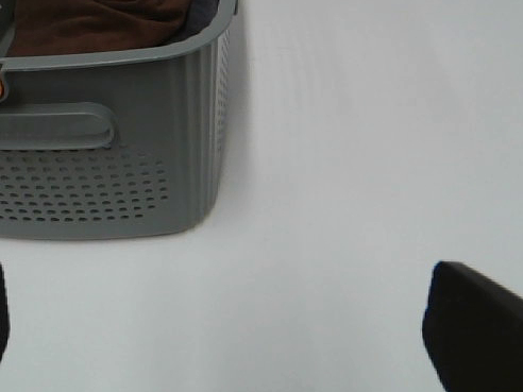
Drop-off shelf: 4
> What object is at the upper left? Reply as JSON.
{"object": "basket"}
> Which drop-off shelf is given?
The drop-off shelf is number 4.
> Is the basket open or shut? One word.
Open
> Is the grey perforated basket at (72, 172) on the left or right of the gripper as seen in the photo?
left
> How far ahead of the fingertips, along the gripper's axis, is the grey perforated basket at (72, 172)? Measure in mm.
192
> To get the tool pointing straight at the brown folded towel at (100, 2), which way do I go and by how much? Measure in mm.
105 left, 35 up
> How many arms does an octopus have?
Eight arms
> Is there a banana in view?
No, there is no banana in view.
